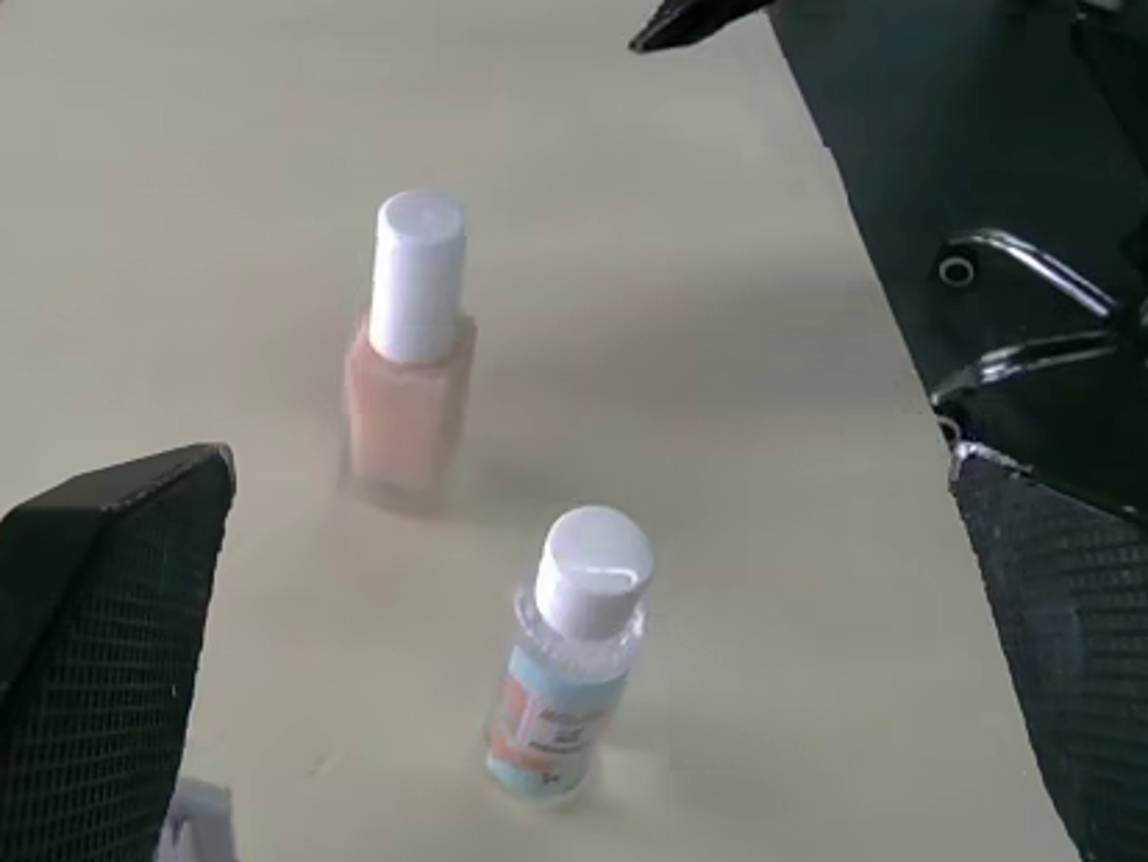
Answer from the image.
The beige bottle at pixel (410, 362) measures three centimetres across.
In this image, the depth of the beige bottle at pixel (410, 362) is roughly thirty centimetres.
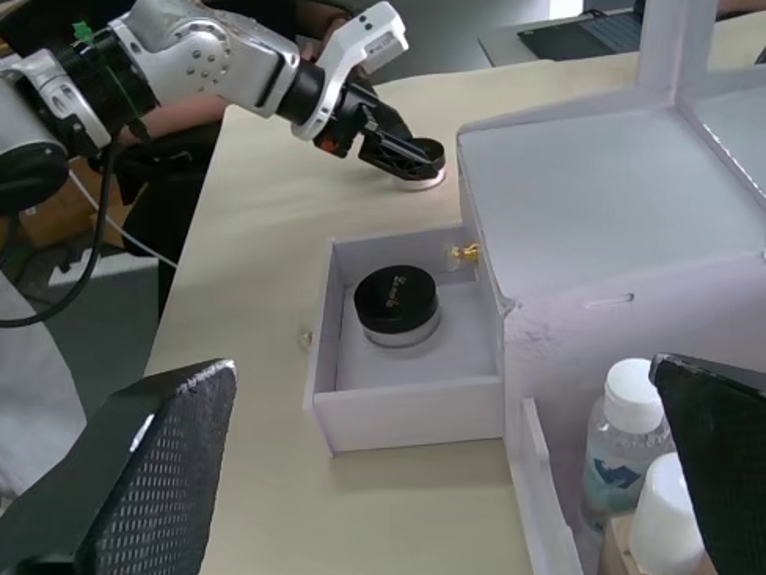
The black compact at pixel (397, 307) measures five centimetres across.
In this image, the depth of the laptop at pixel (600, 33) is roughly one hundred seven centimetres.
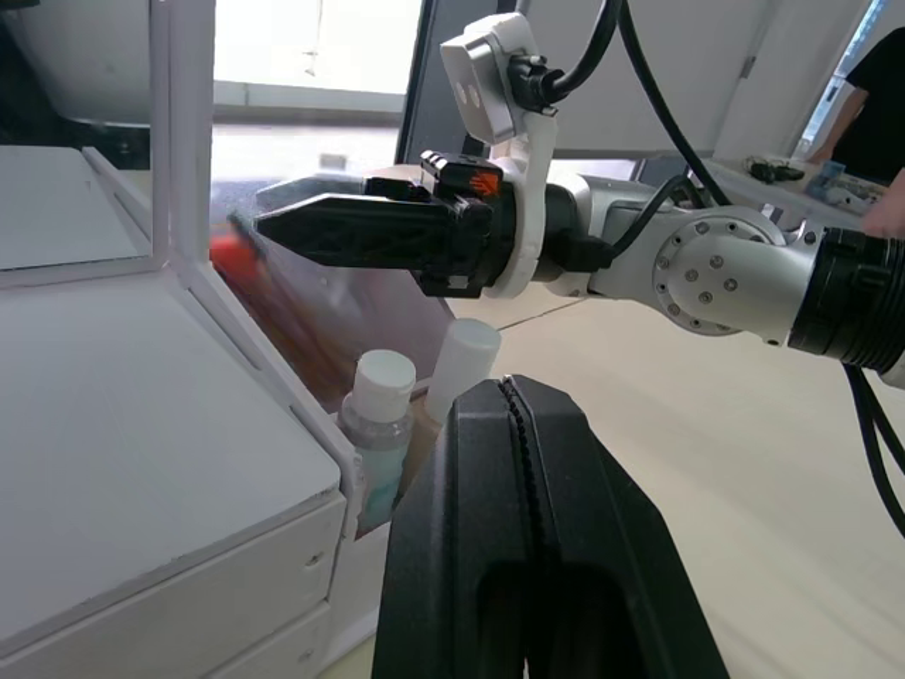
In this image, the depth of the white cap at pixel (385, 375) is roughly twenty-one centimetres.
